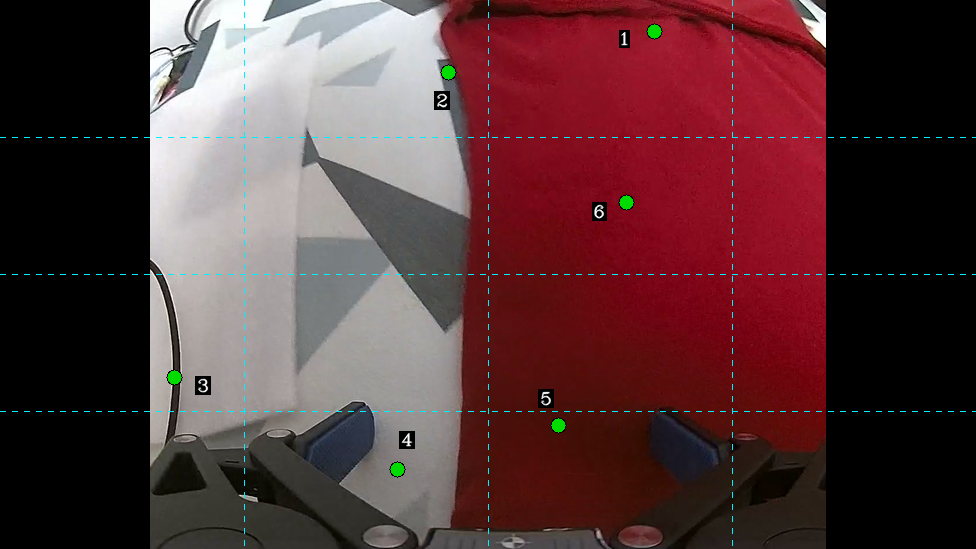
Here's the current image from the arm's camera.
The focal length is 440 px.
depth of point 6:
0.195 m
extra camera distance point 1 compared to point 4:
0.149 m
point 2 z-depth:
0.264 m
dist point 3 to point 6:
0.225 m
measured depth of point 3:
0.157 m
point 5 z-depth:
0.144 m
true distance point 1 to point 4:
0.339 m
